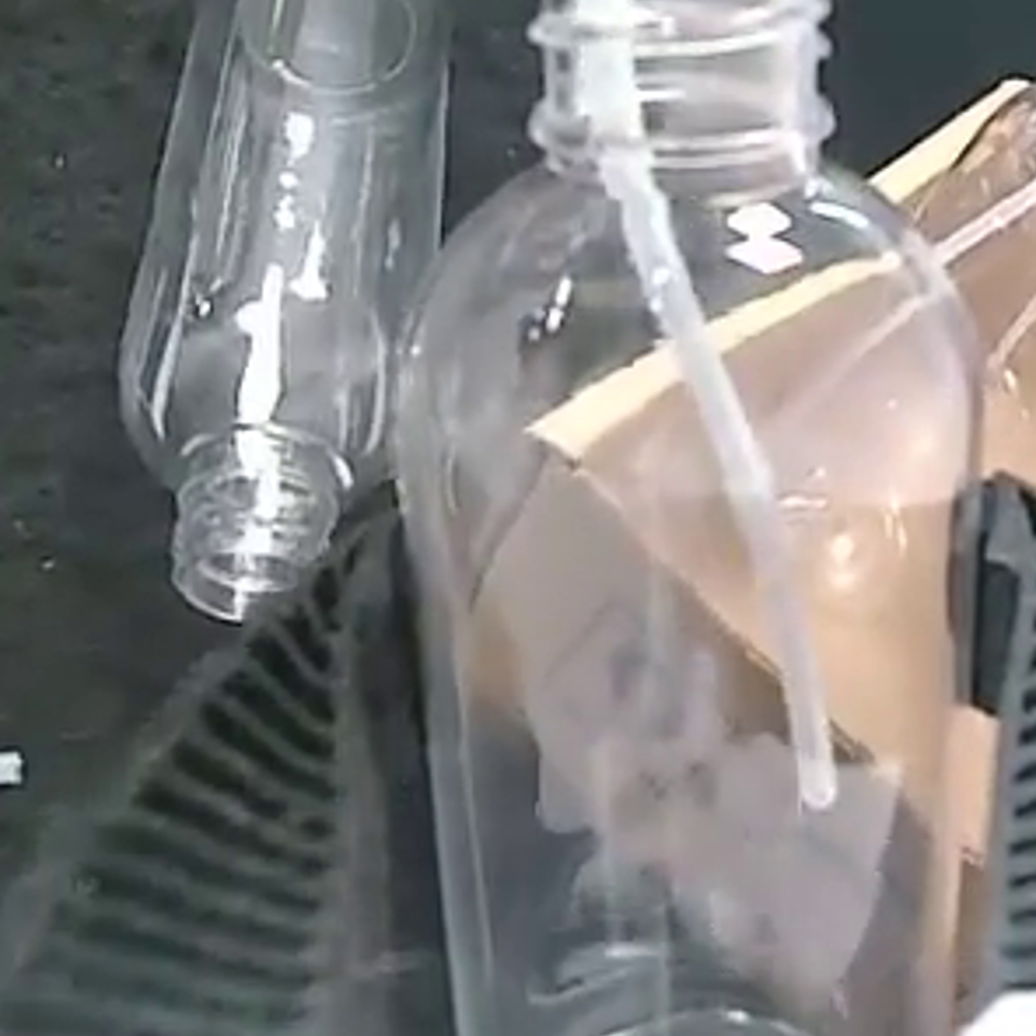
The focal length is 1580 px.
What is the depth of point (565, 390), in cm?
11.6
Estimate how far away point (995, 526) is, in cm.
13.1
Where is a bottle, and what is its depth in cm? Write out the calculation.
Position in the image: (701, 978)
Edges: (414, 565), (957, 565)
Apparent size = 957 − 414 = 543 px
True size ≈ 4.3 cm
Depth = focal length × true size / apparent size = 1580 × 4.3 / 543 = 12.5 cm
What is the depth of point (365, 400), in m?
0.209
